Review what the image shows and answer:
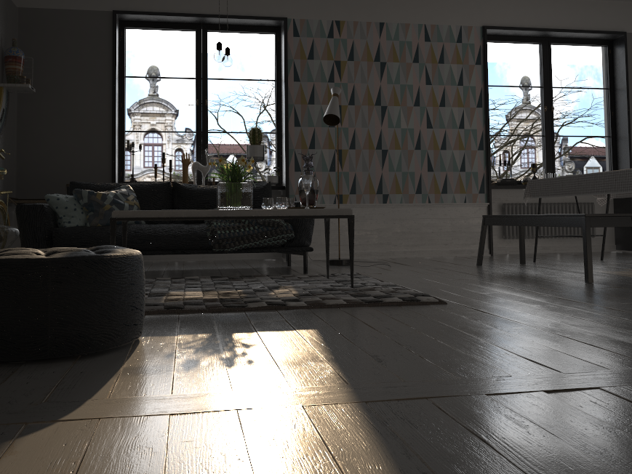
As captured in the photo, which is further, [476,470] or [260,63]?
[260,63]

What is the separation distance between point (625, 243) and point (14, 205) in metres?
6.85

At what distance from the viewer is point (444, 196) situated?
722 cm

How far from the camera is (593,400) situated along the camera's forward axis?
1.64 meters

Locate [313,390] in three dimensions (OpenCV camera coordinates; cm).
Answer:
(-1, 40, 173)

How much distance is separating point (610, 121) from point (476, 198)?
209 cm

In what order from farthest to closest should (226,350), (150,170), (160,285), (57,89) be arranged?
(150,170), (57,89), (160,285), (226,350)

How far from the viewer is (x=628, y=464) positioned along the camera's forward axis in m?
1.23

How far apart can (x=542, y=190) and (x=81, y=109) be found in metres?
4.58

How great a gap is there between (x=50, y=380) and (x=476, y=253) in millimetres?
6012

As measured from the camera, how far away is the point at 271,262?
6.68 metres

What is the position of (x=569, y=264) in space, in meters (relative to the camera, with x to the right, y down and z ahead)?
(2.28, 0.25, 5.89)

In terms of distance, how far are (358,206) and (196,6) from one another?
276 cm

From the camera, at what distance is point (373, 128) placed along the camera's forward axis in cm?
704

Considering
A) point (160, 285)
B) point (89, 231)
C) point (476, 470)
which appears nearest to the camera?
point (476, 470)

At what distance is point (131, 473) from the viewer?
3.90 ft

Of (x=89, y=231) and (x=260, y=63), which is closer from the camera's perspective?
(x=89, y=231)

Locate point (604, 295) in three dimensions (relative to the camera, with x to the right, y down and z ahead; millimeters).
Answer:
(1608, 322, 3682)

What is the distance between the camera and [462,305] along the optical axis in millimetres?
3334

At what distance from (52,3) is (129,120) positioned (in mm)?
31186

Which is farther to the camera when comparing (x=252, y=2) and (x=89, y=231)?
(x=252, y=2)

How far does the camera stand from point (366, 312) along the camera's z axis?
3117mm

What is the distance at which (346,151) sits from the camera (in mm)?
6989
